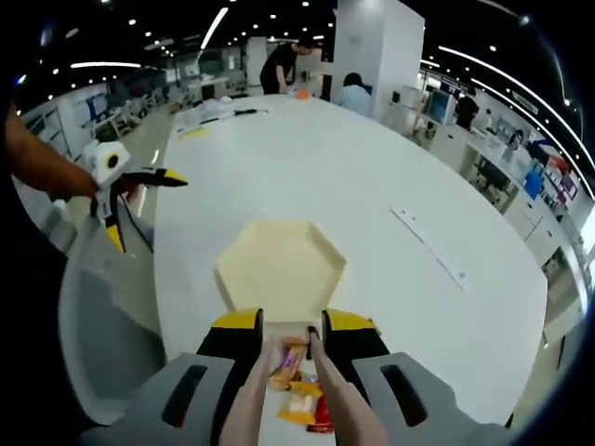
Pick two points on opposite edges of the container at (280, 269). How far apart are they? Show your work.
Physical size ~ 20.1 cm
Edge pixels: (226, 249), (335, 288)
Size in pixels = sqrt((335 - 226)**2 + (288 - 249)**2) = 116 px
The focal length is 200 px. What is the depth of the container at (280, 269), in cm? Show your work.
Distance = focal length * physical size / size in pixels = 200 * 20.1 / 116 = 34.7 cm
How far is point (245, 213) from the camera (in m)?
0.450
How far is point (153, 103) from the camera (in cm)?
410.0
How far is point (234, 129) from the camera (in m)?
0.849
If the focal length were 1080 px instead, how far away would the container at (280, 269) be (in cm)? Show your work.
Distance = focal length * physical size / size in pixels = 1080 * 20.1 / 116 = 187.1 cm
